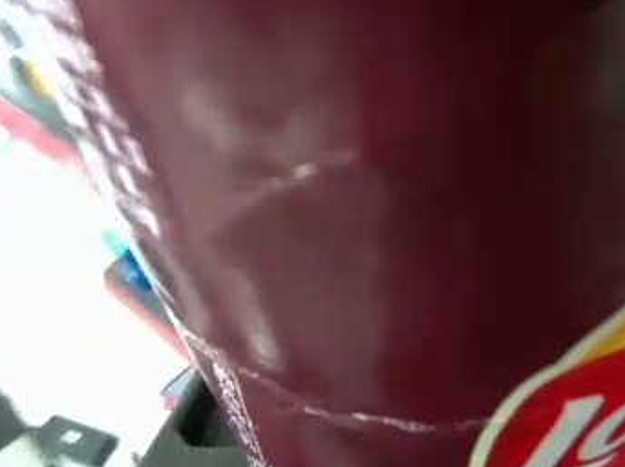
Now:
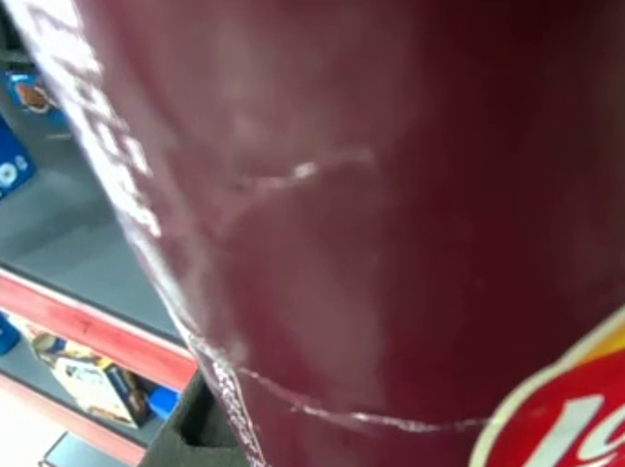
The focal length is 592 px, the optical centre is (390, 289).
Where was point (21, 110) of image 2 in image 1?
hidden
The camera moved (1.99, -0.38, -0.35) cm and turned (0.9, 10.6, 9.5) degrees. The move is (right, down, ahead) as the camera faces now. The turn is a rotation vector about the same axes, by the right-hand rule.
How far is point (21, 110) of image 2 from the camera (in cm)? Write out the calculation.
Same point in image 1: hidden, so can't triangulate
Depth ≈ 70.7 cm
